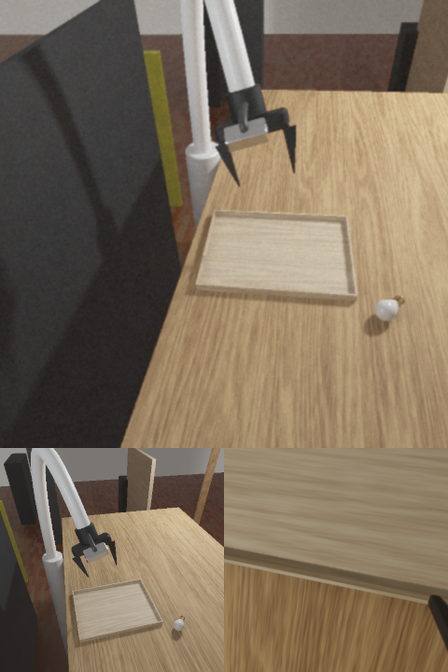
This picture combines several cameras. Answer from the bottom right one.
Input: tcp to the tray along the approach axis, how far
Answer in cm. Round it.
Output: about 12 centimetres
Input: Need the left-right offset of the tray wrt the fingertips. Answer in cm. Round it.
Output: right by 3 centimetres
